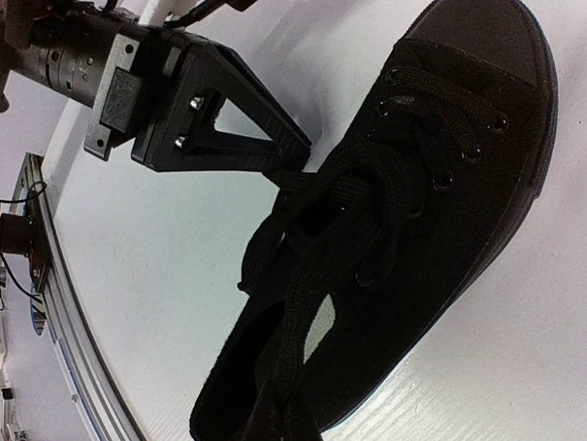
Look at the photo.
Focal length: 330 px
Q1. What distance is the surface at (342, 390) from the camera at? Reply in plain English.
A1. 13.7 cm from the camera.

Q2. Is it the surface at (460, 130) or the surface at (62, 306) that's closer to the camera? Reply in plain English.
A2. The surface at (460, 130) sits closer.

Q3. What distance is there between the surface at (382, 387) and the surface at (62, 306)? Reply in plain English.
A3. About 39.3 cm, straight-line.

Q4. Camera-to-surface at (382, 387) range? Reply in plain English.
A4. The camera is 15.4 cm from the surface at (382, 387).

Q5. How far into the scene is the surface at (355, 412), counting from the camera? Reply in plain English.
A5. Depth: 15.8 cm.

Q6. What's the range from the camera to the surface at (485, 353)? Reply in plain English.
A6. It's 13.2 cm away.

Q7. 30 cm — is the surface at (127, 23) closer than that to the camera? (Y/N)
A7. Y

